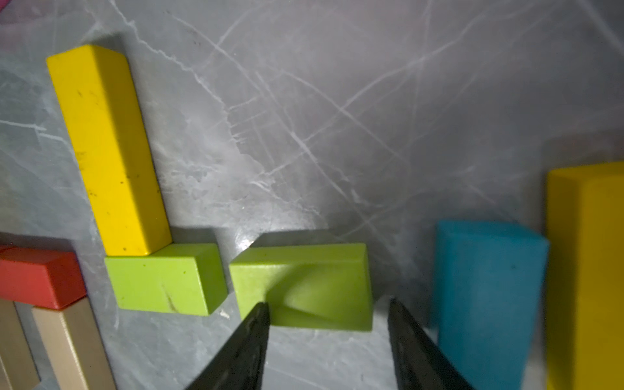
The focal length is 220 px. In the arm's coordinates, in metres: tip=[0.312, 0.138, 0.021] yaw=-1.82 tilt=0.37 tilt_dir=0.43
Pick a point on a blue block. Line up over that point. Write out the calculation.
Blue block: pixel (486, 287)
Spot straight below the gripper: (319, 316)
Error right in the image ≈ 0.059 m
Error up in the image ≈ 0.024 m
Image right, in the arm's axes = (cos(yaw), sin(yaw)) = (cos(-1.82), sin(-1.82)) = (-0.247, -0.969)
Image up, in the arm's axes = (-sin(yaw), cos(yaw)) = (0.969, -0.247)
Move = error right × image right + error up × image up = 0.059 × (-0.247, -0.969) + 0.024 × (0.969, -0.247) = (0.009, -0.063) m
Goal = tip + move = (0.312, 0.138) + (0.009, -0.063) = (0.321, 0.075) m
Distance to move = √(0.009² + (-0.063)²) = 0.064 m
Lined up before the move (within 0.02 m)? 0.064 ≥ 0.02, so no
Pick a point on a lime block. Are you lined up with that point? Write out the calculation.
Lime block: pixel (162, 280)
Spot straight below the gripper: (319, 316)
Error right in the image ≈ -0.081 m
Error up in the image ≈ 0.005 m
Image right, in the arm's axes = (cos(yaw), sin(yaw)) = (cos(-1.82), sin(-1.82)) = (-0.247, -0.969)
Image up, in the arm's axes = (-sin(yaw), cos(yaw)) = (0.969, -0.247)
Move = error right × image right + error up × image up = -0.081 × (-0.247, -0.969) + 0.005 × (0.969, -0.247) = (0.025, 0.077) m
Goal = tip + move = (0.312, 0.138) + (0.025, 0.077) = (0.337, 0.215) m
Distance to move = √(0.025² + 0.077²) = 0.081 m
Lined up (within 0.02 m)? 0.081 ≥ 0.02, so no
